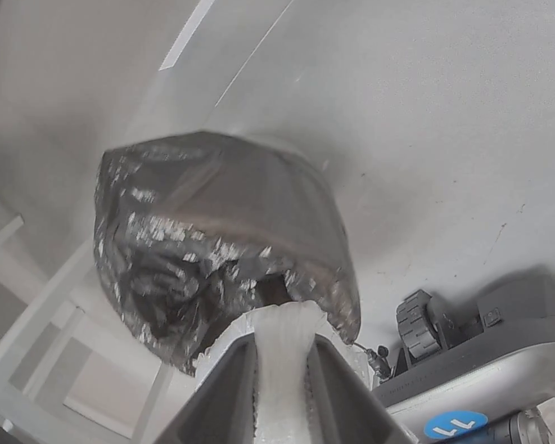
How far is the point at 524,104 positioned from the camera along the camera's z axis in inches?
12.55

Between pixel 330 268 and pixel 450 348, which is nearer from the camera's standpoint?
pixel 330 268

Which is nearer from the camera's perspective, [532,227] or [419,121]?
[419,121]

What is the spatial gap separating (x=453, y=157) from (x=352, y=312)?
0.314 meters

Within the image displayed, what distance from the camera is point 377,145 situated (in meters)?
0.388

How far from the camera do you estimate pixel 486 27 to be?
271 millimetres

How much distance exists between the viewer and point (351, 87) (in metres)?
0.345

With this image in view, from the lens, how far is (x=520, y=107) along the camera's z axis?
0.322m

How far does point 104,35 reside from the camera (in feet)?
1.073

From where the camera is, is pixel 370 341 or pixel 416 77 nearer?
pixel 416 77

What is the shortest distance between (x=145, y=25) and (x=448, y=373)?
65.1 centimetres

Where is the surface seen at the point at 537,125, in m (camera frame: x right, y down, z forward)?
(0.396, -0.133, 0.332)

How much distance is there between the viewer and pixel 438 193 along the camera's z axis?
1.378 ft

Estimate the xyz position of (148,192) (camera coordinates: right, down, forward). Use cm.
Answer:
(-9.0, -1.9, 19.3)

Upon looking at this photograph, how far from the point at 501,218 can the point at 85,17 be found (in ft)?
2.448

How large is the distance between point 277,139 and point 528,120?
383mm

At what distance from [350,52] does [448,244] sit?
365 millimetres

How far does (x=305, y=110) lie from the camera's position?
14.58 inches

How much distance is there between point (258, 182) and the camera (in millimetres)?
211

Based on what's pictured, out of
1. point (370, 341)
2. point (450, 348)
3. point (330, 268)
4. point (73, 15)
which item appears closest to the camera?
point (330, 268)

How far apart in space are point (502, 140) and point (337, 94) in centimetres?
26.4

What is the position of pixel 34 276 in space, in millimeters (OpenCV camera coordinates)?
(-735, 186, 721)

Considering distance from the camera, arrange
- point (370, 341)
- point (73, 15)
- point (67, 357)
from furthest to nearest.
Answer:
1. point (67, 357)
2. point (370, 341)
3. point (73, 15)
